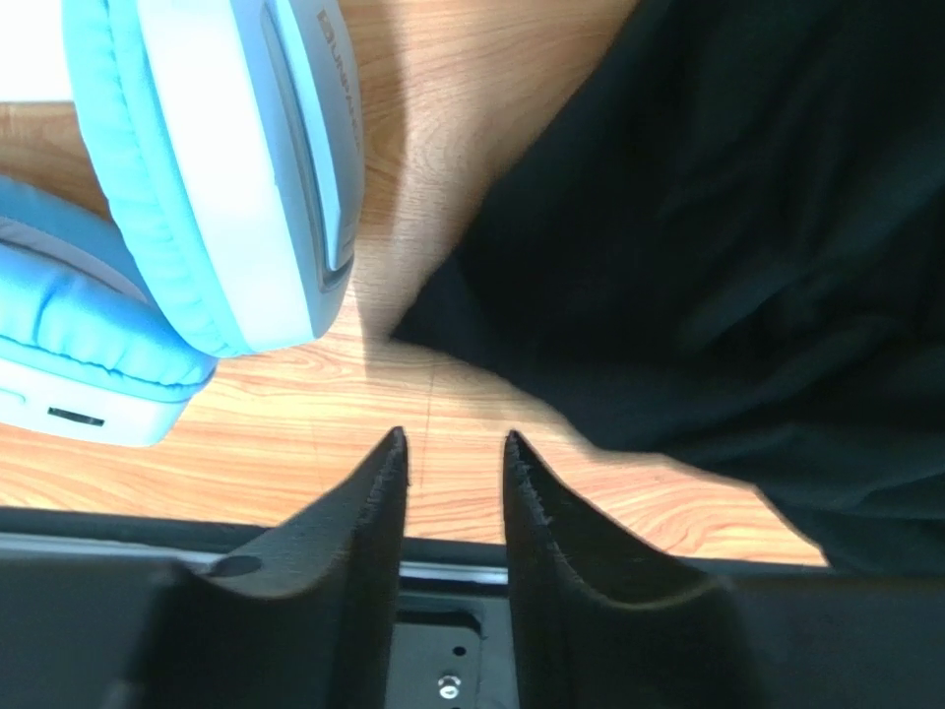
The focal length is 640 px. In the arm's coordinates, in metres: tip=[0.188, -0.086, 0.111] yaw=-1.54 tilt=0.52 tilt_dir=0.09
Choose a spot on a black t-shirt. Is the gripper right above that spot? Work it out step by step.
Black t-shirt: pixel (781, 266)
Going straight down, the gripper lands at: (467, 313)
Error right in the picture ≈ 0.113 m
Error up in the picture ≈ 0.022 m
Picture right, in the arm's axes = (cos(yaw), sin(yaw)) = (cos(-1.54), sin(-1.54)) = (0.031, -1.000)
Picture up, in the arm's axes = (-sin(yaw), cos(yaw)) = (1.000, 0.031)
Move = error right · picture right + error up · picture up = 0.113 · (0.031, -1.000) + 0.022 · (1.000, 0.031) = (0.026, -0.112) m
Goal = tip + move = (0.188, -0.086) + (0.026, -0.112) = (0.214, -0.198) m
Length of the move = √(0.026² + (-0.112)²) = 0.115 m
Lined up (within 0.02 m)? 0.115 ≥ 0.02, so no
